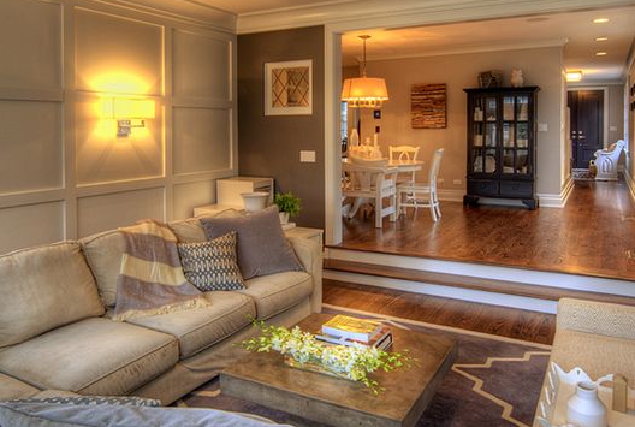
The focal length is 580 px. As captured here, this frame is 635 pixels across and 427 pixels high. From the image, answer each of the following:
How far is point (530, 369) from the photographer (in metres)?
3.46

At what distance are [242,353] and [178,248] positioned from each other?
0.85 m

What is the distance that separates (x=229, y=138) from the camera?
6.34 meters

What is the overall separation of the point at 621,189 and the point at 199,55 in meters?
9.79

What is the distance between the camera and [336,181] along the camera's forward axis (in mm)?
5948

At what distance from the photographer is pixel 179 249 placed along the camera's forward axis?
3.56m

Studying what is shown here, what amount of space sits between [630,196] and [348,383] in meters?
9.98

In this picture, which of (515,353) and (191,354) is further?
(515,353)

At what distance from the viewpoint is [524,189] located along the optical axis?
30.0 feet

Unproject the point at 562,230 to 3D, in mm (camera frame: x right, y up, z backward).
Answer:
(3032, -210, -7092)

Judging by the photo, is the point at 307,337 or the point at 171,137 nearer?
the point at 307,337

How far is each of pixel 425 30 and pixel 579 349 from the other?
6173 mm

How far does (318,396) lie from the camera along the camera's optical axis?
231 centimetres

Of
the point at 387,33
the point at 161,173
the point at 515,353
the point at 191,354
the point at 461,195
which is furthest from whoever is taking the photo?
the point at 461,195

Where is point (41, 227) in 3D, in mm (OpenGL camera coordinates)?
(-2085, -111, -4400)

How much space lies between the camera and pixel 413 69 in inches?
400

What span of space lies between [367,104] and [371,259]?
2959 mm

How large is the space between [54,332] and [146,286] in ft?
1.84

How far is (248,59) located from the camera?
20.6ft

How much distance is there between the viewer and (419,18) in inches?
210

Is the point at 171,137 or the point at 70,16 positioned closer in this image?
the point at 70,16

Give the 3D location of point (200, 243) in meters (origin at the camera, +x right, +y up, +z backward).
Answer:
(-0.74, -0.19, -3.66)

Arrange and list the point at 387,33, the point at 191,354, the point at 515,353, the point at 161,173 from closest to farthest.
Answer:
the point at 191,354
the point at 515,353
the point at 161,173
the point at 387,33
